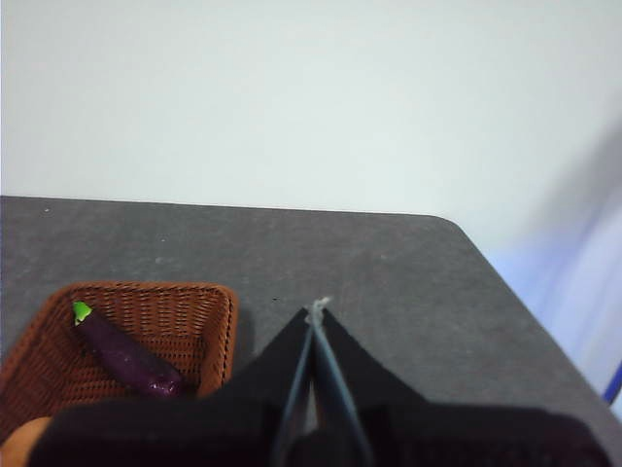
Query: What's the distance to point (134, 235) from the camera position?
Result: The depth is 0.693 m.
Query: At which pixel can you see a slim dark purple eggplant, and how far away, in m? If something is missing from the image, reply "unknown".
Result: (124, 355), 0.417 m
